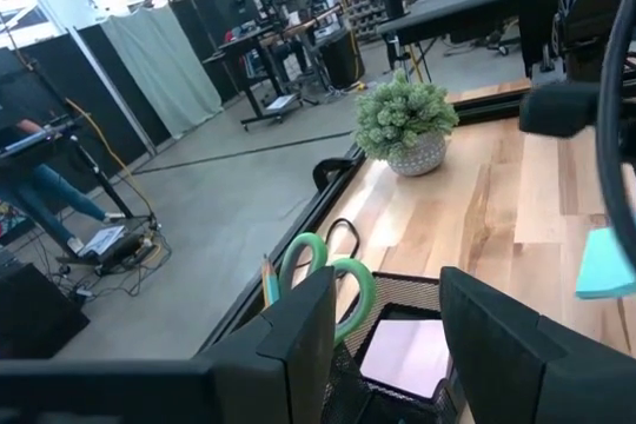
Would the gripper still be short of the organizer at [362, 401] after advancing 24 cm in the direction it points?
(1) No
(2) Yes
1
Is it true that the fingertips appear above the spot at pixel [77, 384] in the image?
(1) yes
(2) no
1
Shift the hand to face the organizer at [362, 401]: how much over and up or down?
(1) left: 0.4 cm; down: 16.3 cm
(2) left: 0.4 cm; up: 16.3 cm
1
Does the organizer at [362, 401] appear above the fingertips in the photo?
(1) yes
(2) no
2
